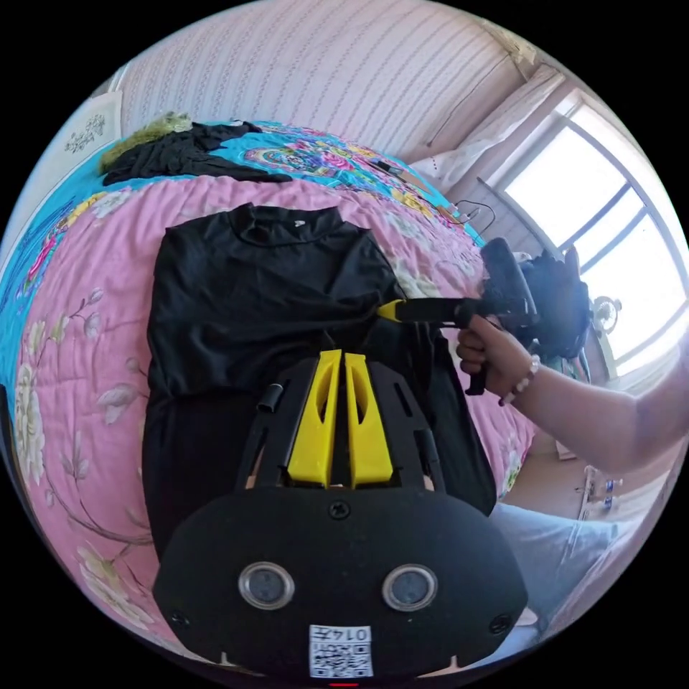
pixel x=247, y=314/pixel x=445, y=246 closer to camera - pixel x=247, y=314
distance between pixel x=210, y=481 and pixel x=459, y=288 - 67 centimeters
camera-to-pixel x=479, y=505 distance - 25 centimeters
pixel x=210, y=481 depth estimate - 14 centimeters
